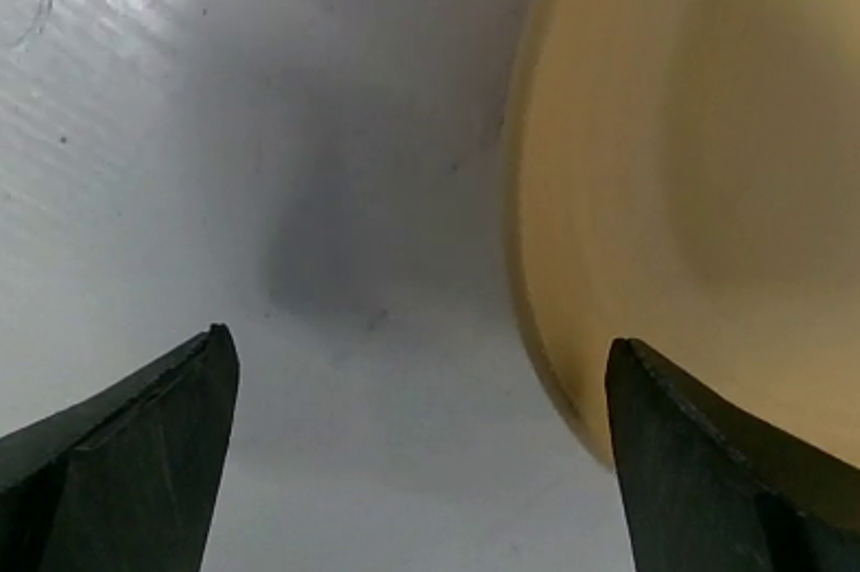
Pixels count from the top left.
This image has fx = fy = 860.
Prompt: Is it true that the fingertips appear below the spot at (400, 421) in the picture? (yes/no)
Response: No.

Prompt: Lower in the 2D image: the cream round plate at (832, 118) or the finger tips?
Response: The finger tips.

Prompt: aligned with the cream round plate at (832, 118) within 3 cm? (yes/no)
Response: No.

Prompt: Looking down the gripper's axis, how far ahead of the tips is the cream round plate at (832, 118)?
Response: About 3.4 cm.

